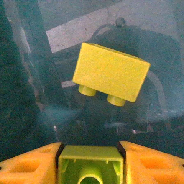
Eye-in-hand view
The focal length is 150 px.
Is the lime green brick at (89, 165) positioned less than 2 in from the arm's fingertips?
Yes

